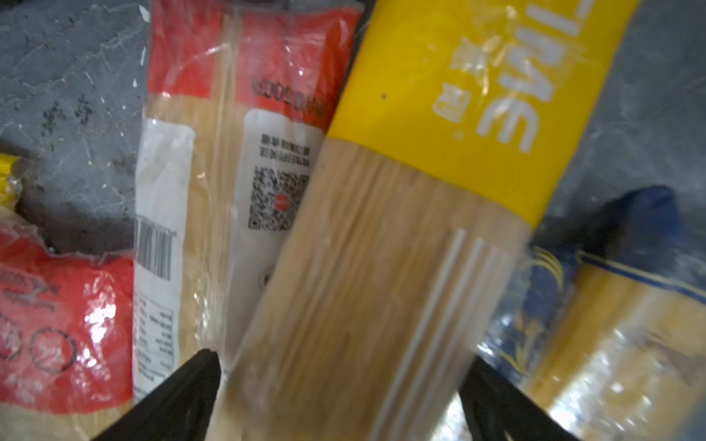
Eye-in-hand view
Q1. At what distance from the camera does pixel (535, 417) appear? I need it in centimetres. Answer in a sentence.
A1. The camera sees pixel (535, 417) at a depth of 6.4 cm.

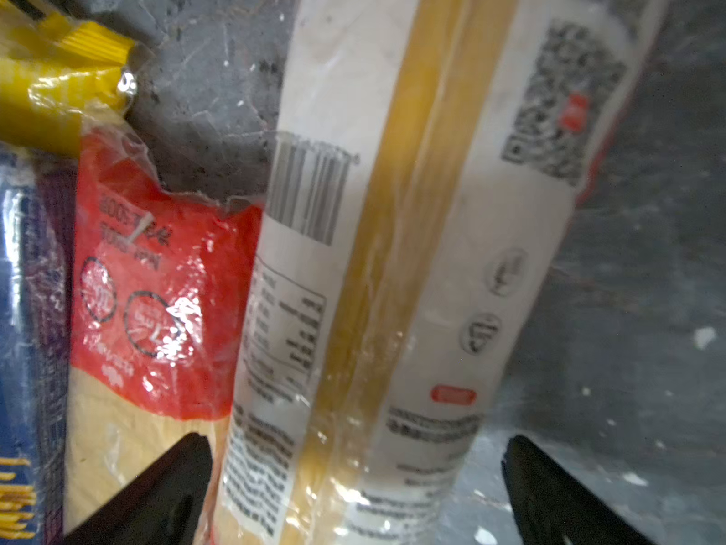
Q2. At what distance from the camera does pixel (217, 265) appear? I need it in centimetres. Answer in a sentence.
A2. The camera sees pixel (217, 265) at a depth of 9.1 cm.

